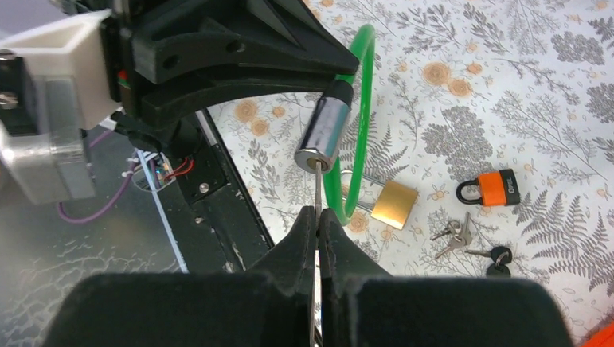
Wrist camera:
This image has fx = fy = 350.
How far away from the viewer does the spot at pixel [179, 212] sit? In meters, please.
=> 0.531m.
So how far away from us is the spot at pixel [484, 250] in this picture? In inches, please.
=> Close to 16.7in.
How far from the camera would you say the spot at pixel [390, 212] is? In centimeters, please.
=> Close to 44.9cm.
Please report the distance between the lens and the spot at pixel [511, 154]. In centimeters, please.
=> Its depth is about 45.2cm.
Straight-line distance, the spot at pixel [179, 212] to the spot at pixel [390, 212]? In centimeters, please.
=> ~31.5cm
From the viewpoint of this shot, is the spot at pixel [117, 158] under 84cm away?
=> yep
